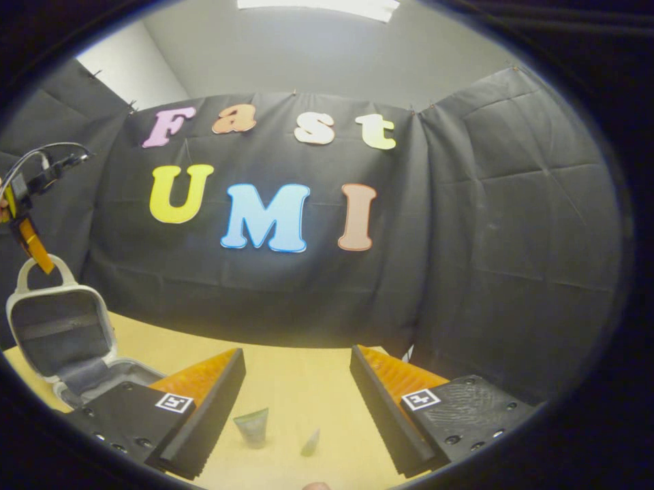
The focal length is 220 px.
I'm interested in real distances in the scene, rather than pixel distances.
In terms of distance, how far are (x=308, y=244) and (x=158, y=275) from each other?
67.0 cm

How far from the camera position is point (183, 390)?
6.6cm

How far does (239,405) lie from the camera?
321 mm

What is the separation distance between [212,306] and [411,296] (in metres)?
0.825

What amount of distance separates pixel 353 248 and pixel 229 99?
1058 millimetres

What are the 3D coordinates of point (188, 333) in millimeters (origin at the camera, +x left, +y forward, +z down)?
(584, 717, 434)

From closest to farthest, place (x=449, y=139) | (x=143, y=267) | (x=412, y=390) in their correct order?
(x=412, y=390), (x=143, y=267), (x=449, y=139)

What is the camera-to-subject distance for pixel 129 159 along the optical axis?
0.673 meters

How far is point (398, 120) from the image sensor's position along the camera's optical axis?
920 millimetres

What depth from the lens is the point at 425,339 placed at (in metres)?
0.762

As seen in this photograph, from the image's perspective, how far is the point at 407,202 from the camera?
0.876 meters

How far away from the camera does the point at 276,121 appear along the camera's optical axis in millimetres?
819

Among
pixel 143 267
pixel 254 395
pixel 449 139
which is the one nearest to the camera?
pixel 254 395

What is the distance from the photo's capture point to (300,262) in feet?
2.680

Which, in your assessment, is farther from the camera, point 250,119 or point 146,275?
point 250,119

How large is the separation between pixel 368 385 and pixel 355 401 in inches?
17.75

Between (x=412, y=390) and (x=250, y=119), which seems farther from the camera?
(x=250, y=119)

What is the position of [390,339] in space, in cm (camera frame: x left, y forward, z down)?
(-29.4, 84.2, 46.6)

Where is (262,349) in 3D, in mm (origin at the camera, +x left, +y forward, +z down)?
(201, 611, 391)

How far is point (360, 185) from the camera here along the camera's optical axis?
86.6 centimetres

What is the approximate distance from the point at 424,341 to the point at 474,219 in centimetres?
58.6

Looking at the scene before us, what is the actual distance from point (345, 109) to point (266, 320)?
45.57 inches

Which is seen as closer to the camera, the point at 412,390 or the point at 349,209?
the point at 412,390
